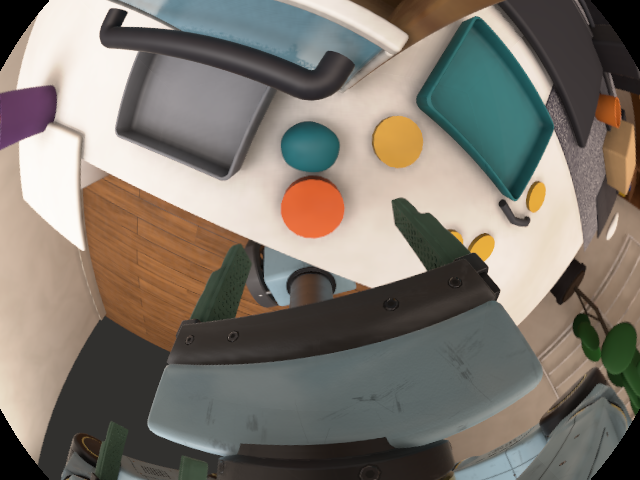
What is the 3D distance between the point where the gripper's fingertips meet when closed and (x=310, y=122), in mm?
106

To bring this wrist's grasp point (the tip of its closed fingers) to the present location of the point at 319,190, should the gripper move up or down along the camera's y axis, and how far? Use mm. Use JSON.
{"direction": "up", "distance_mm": 44}

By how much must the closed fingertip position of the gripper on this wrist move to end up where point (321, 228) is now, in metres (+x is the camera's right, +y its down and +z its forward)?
(0.004, -0.008, 0.080)

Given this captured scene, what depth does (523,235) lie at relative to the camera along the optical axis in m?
0.277

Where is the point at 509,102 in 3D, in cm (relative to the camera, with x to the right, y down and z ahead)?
(24.4, -17.7, 16.3)

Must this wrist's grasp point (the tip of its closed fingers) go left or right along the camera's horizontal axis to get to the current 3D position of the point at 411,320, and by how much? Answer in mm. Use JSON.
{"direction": "right", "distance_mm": 26}

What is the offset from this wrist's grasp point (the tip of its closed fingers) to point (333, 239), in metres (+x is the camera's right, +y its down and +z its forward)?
(0.018, 0.004, 0.109)

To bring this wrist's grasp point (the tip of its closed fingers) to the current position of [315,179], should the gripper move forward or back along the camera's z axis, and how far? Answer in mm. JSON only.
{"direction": "forward", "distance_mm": 54}

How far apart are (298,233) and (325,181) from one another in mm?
63

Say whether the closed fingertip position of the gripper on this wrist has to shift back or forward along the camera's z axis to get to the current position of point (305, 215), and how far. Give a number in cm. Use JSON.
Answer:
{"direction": "forward", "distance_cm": 7.1}

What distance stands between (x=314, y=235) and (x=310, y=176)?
0.063 meters

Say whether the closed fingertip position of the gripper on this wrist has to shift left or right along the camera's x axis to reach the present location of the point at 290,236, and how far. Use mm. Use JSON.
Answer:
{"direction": "left", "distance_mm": 33}

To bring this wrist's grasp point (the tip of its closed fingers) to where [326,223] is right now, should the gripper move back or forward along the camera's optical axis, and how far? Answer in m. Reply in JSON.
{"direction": "forward", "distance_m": 0.077}

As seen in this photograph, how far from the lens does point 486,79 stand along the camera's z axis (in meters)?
0.153

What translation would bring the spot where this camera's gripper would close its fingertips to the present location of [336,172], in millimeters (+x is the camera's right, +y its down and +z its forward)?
(19, -66, 67)

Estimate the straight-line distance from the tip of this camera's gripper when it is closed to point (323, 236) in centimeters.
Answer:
8.5

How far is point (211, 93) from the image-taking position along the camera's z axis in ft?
0.533

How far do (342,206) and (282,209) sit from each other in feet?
0.202

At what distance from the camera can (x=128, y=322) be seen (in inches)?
62.43

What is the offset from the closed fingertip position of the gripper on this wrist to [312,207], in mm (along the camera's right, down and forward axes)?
(-6, -28, 67)
